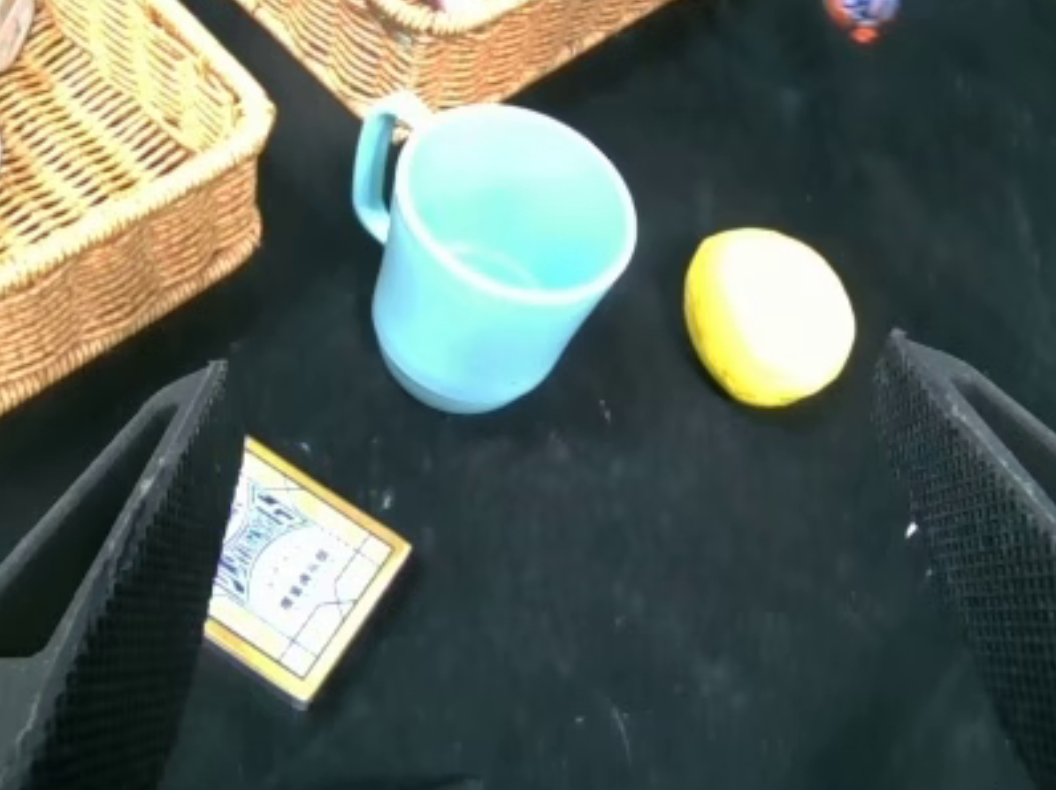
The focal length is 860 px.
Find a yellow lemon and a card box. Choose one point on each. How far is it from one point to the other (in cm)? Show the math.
Yellow lemon: pixel (765, 319), depth ≈ 34.5 cm
Card box: pixel (293, 592), depth ≈ 27.4 cm
Difference across the image ≈ 19.8 cm
Depth difference = 34.5 - 27.4 = 7.1 cm
Distance = sqrt(difference across the image^2 + depth difference^2) = sqrt(19.8^2 + 7.1^2) = 21.0 cm
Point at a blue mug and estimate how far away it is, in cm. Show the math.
Position in the image: (492, 250)
Edge pixels: (494, 104), (494, 409)
Size in pixels = 409 - 104 = 305 px
Physical size ≈ 11.0 cm
Depth = focal length * physical size / size in pixels = 860 * 11.0 / 305 = 31.0 cm
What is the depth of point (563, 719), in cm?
29.1
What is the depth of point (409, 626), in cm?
29.5
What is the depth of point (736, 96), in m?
0.47
